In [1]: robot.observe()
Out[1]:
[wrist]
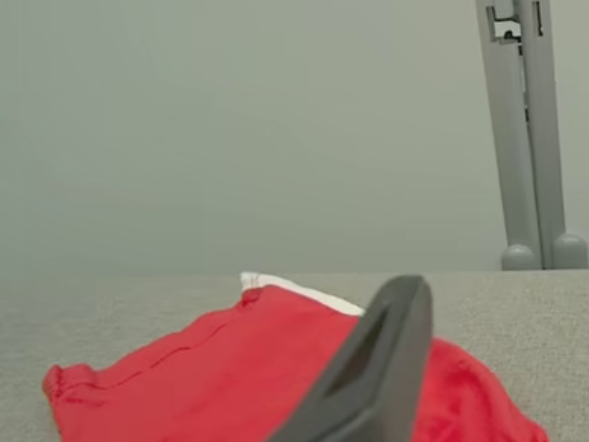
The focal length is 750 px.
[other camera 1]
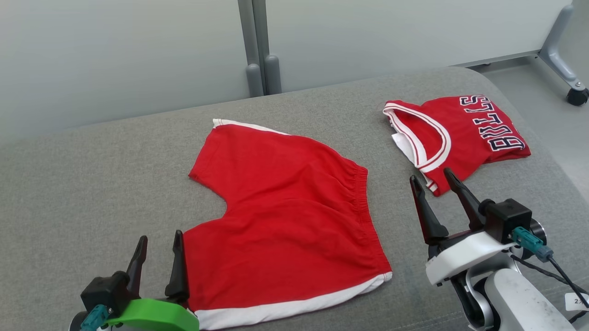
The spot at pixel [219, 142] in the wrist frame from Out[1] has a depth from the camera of 87.7 centimeters.
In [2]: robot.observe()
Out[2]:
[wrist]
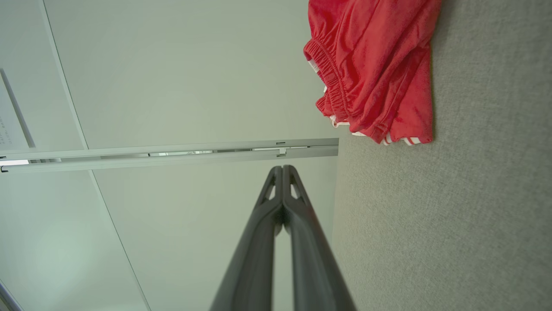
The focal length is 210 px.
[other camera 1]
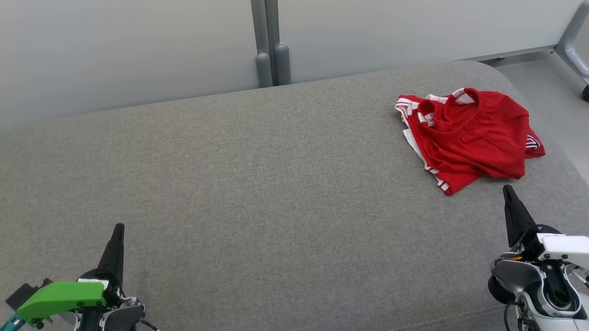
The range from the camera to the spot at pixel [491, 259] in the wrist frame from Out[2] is 11.4 centimeters.
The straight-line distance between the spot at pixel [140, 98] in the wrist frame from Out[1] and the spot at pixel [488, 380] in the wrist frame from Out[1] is 65.0 centimeters.
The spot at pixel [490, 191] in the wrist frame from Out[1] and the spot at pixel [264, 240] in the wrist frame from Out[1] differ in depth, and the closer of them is the spot at pixel [490, 191] in the wrist frame from Out[1].
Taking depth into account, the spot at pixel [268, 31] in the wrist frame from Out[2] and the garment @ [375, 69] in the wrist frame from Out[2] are 46.0 centimeters apart.
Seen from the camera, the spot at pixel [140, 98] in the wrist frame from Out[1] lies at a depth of 89.1 centimeters.
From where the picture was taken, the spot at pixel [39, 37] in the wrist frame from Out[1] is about 90.4 centimeters away.
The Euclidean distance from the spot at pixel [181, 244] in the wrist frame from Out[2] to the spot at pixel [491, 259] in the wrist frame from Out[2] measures 82.8 centimeters.
